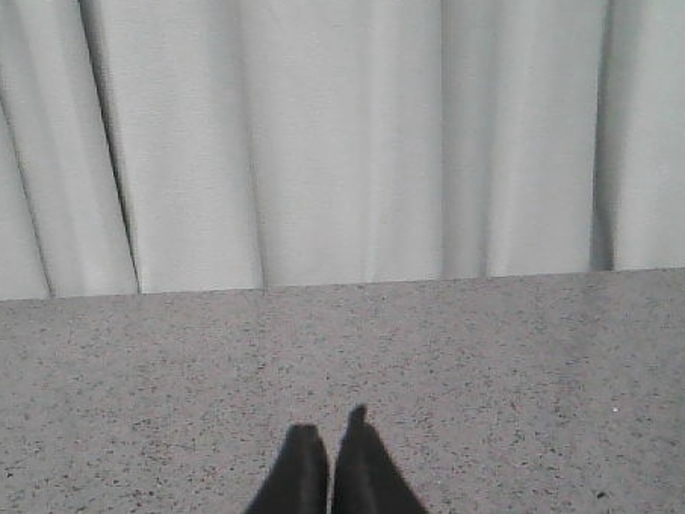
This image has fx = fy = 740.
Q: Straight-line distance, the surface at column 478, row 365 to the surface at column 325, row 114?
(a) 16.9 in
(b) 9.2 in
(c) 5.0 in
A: (b)
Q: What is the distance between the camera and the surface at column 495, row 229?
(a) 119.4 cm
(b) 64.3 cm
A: (b)
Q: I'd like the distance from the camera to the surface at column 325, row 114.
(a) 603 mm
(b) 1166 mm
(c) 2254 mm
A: (a)
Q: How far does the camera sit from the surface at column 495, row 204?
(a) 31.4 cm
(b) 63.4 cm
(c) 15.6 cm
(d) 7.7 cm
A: (b)
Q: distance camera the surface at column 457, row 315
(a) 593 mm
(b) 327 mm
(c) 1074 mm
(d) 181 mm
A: (a)
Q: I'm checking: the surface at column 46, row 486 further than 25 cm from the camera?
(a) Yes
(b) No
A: (a)
